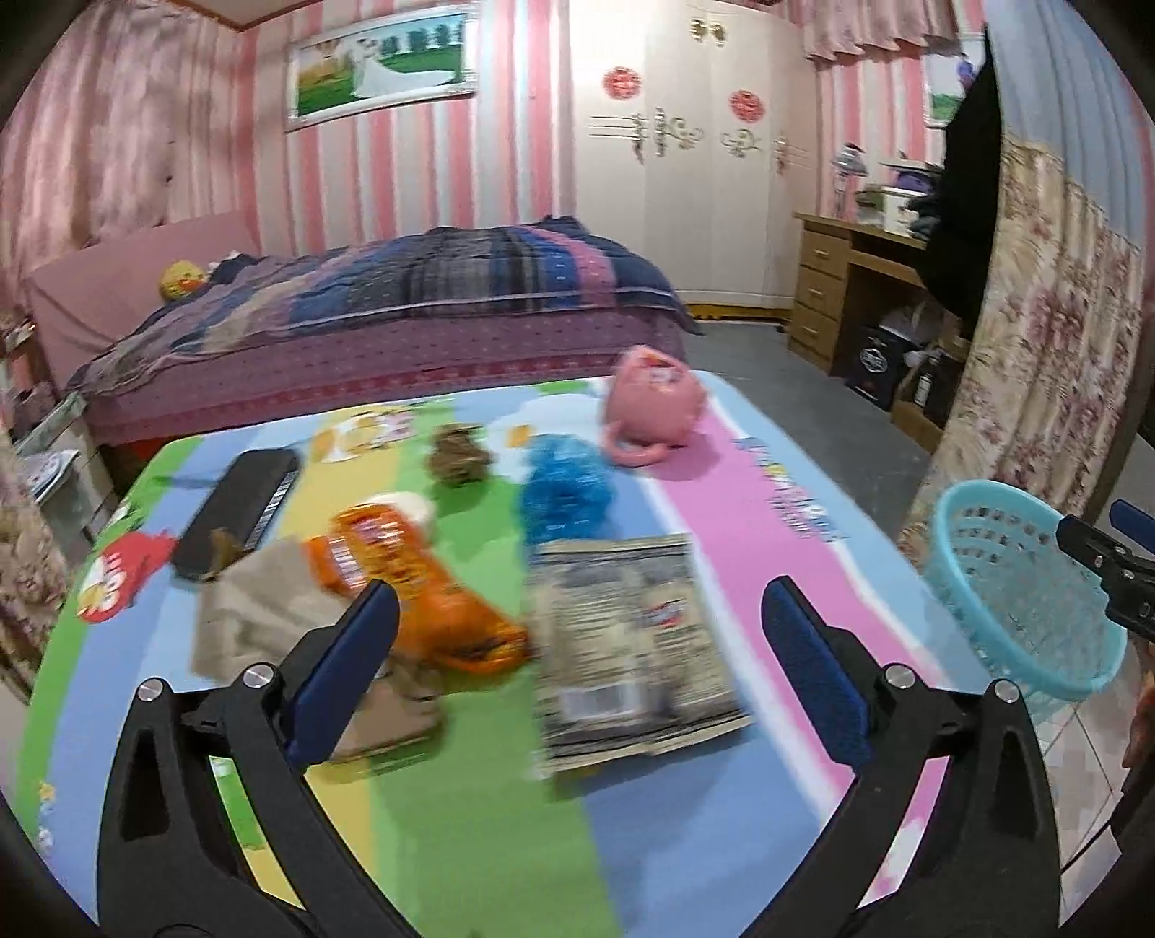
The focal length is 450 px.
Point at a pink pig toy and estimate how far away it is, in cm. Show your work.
Location: (650, 403)
Edges: (625, 467), (674, 357)
Size in the image = sqrt((674 - 625)^2 + (467 - 357)^2) = 120 px
Physical size ≈ 10.1 cm
Depth = focal length * physical size / size in the image = 450 * 10.1 / 120 = 37.9 cm
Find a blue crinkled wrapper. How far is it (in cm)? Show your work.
Location: (567, 483)
Edges: (518, 498), (615, 489)
Size in the image = sqrt((615 - 518)^2 + (498 - 489)^2) = 97 px
Physical size ≈ 6.3 cm
Depth = focal length * physical size / size in the image = 450 * 6.3 / 97 = 29.2 cm
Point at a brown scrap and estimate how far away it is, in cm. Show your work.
Location: (458, 458)
Edges: (428, 455), (491, 455)
Size in the image = 491 - 428 = 63 px
Physical size ≈ 4.8 cm
Depth = focal length * physical size / size in the image = 450 * 4.8 / 63 = 34.3 cm
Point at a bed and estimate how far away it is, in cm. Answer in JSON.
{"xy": [376, 325], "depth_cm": 98.2}
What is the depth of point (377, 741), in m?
0.162
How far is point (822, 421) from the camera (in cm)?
148.5
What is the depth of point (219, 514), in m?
0.276
